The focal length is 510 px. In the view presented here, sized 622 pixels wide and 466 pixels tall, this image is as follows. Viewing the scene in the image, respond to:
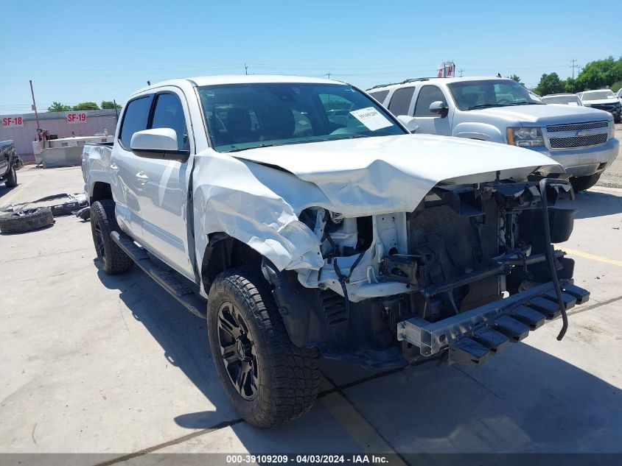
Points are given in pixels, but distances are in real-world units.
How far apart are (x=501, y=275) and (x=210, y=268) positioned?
1.80 metres

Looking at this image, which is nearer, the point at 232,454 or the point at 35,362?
the point at 232,454

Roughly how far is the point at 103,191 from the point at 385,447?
15.5ft

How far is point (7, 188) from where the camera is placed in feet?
51.2

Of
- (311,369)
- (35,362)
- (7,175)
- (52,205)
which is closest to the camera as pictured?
(311,369)

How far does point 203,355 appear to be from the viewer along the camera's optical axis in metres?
3.93

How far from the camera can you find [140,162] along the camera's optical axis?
14.1 feet

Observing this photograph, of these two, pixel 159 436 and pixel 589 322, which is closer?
pixel 159 436

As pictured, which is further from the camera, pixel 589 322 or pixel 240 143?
pixel 589 322

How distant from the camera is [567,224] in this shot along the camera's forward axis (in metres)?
3.07

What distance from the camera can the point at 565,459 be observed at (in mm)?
2644

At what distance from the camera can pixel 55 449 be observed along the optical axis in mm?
2972

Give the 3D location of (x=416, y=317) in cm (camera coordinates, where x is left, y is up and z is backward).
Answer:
(-52, -42, -252)

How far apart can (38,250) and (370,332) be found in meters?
6.58

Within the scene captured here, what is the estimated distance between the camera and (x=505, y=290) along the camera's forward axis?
10.3 ft

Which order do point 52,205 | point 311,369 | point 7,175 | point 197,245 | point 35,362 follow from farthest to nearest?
1. point 7,175
2. point 52,205
3. point 35,362
4. point 197,245
5. point 311,369

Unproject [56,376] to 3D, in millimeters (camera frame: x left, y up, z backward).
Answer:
(1875, -1058, -3784)

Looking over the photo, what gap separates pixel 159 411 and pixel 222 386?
0.42 m

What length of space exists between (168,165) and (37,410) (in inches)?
72.8

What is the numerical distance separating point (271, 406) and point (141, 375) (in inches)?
57.2

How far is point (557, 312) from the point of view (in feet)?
8.69

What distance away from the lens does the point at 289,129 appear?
361cm

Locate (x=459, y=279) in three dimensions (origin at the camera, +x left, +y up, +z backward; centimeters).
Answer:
(-75, -24, -261)
